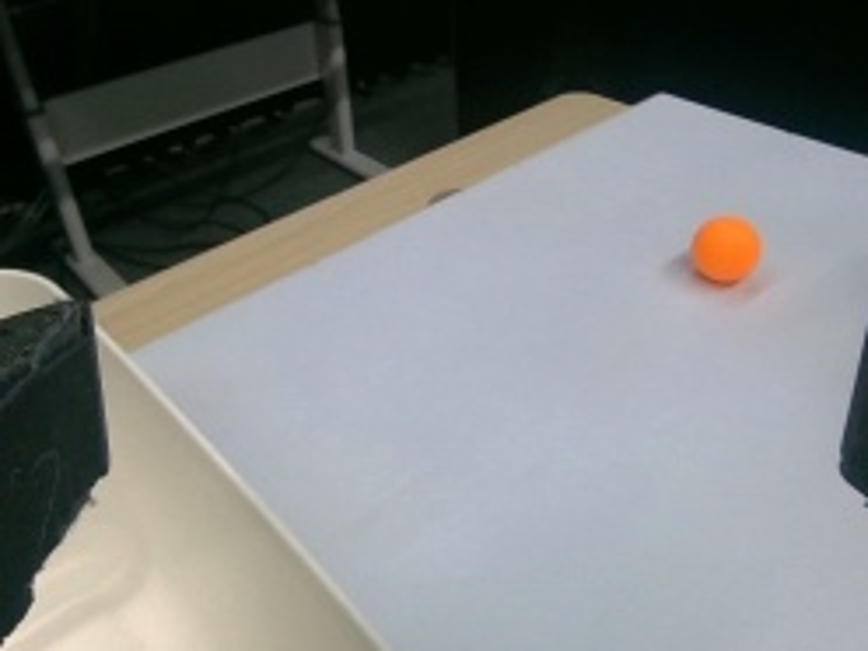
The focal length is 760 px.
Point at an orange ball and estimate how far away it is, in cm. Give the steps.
Pixel: (729, 239)
Edges: (700, 273), (750, 224)
Size in pixels = √((750 − 700)² + (273 − 224)²) = 70 px
Physical size ≈ 4.2 cm
Depth = focal length × physical size / size in pixels = 760 × 4.2 / 70 = 45.6 cm
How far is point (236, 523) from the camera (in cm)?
19.7
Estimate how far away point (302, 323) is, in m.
0.474
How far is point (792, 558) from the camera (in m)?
0.326
